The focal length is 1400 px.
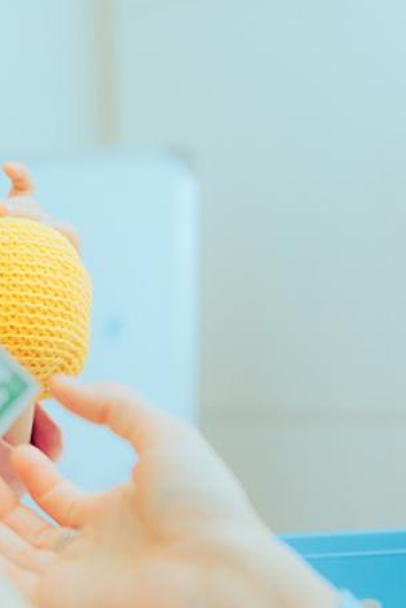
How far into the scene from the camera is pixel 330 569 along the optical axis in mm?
657

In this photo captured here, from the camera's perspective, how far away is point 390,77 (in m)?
1.19

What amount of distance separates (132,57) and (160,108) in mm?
71

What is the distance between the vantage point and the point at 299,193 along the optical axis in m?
1.28

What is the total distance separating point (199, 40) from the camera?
1399 millimetres

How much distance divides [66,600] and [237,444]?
89cm

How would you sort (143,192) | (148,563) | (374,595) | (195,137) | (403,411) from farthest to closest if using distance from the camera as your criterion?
(195,137), (403,411), (143,192), (374,595), (148,563)

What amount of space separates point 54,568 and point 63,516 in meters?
0.02

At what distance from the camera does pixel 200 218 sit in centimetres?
136

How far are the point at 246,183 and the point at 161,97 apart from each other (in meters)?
0.17

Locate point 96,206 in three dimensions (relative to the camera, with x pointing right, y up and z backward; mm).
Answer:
(-53, 48, -698)

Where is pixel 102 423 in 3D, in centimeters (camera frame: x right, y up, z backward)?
(-4, -4, -49)

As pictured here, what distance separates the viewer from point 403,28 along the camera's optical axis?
1176 mm

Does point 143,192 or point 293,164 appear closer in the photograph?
point 143,192

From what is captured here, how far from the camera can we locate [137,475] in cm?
47

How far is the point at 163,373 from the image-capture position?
41.8 inches

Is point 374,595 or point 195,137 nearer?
point 374,595

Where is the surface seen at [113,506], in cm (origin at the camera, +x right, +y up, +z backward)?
(-3, -7, -48)

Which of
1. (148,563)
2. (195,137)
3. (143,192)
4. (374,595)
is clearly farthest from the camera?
(195,137)

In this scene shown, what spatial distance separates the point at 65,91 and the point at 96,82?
0.14 feet

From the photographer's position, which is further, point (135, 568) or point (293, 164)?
point (293, 164)

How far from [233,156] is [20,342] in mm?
926

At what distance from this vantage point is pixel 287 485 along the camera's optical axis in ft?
4.23
